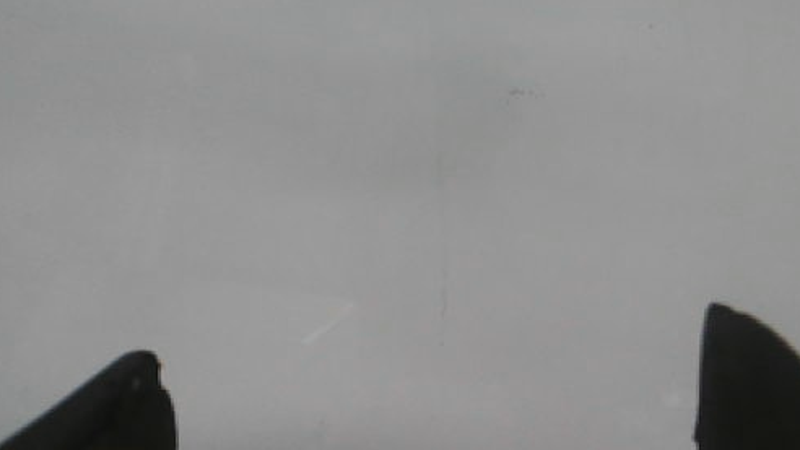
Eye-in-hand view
Tell me how far the end effector's fingertips are from the board at (431, 104). A rough figure will do. Roughly 8 in.
